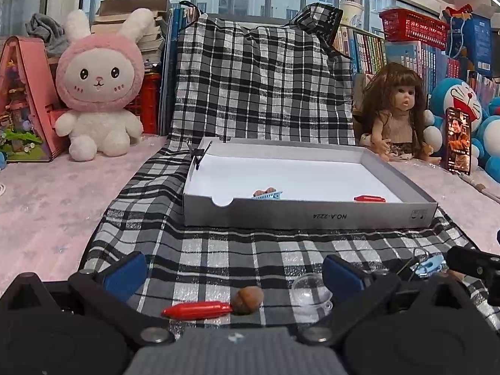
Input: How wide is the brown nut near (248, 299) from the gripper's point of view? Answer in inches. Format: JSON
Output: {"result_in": 0.9}
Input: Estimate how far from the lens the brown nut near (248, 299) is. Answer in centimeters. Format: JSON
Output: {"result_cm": 17.3}
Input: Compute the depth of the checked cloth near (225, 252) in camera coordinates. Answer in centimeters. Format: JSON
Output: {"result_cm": 23.5}
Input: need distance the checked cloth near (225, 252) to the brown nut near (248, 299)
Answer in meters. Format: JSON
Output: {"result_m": 0.066}
